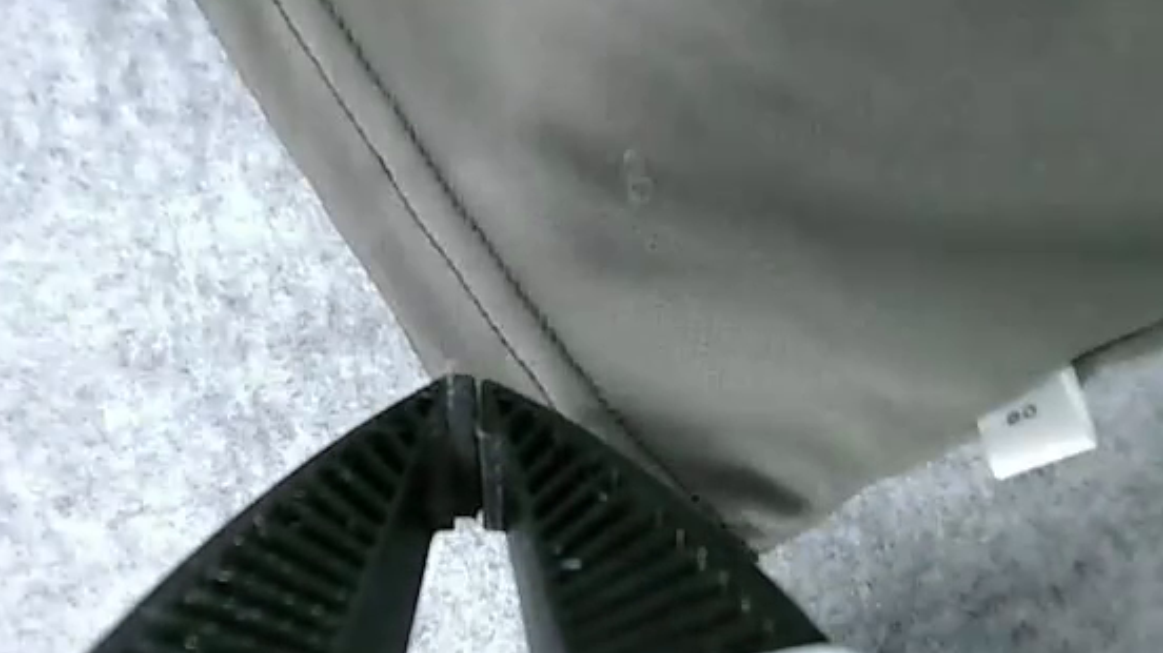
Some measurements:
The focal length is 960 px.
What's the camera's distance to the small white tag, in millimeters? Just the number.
151

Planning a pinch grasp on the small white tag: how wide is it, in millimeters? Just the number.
16

